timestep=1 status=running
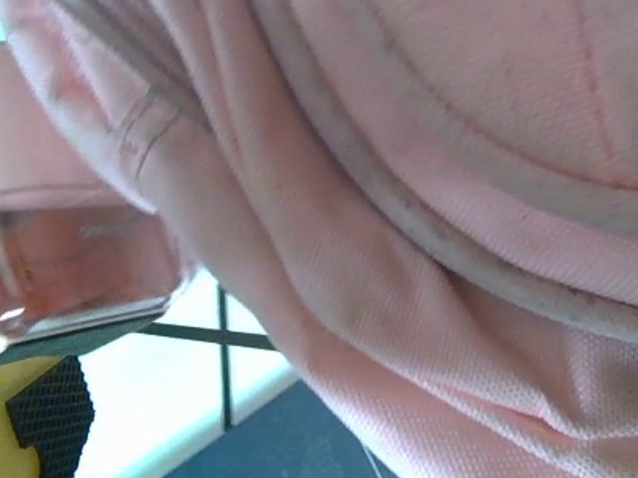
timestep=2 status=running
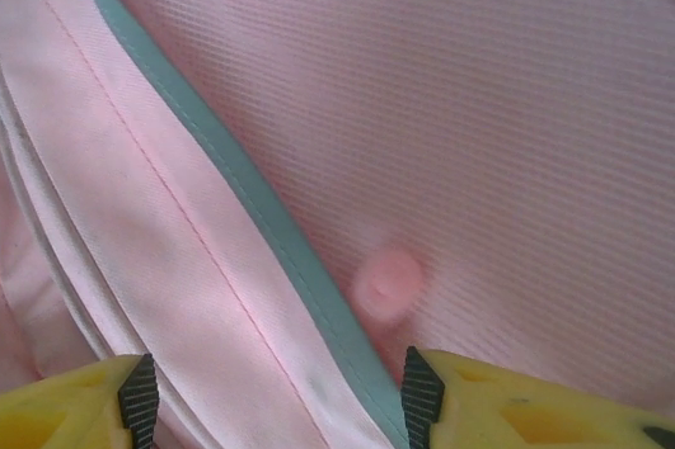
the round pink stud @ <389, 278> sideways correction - Right 2.6 centimetres
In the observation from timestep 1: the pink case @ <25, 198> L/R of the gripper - Left
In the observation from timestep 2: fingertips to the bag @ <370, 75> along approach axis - 4.7 centimetres
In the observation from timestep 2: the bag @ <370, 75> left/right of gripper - Right
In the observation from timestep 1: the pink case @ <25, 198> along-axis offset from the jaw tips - 5.7 centimetres
